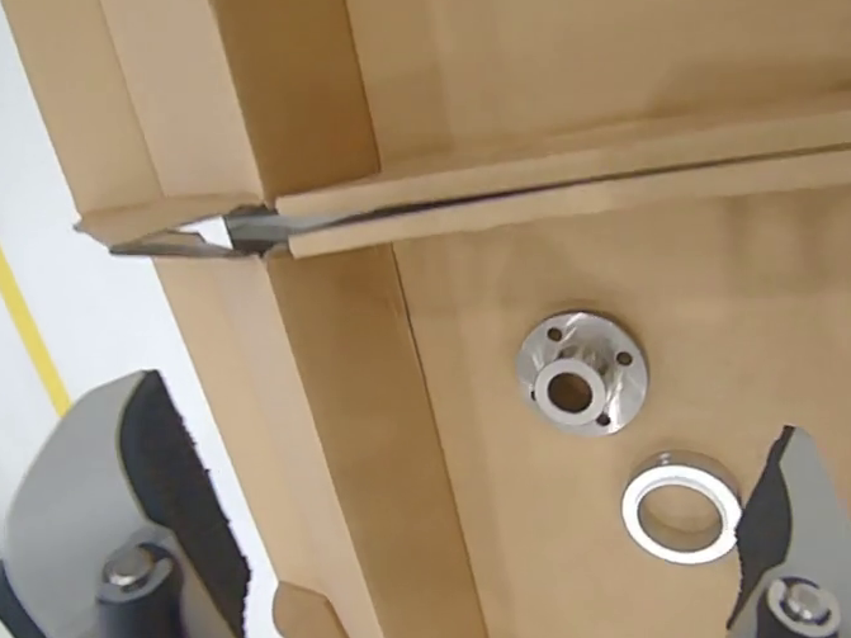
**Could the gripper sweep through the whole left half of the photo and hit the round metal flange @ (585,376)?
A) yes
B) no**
B

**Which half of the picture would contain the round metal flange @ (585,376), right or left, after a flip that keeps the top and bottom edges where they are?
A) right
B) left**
B

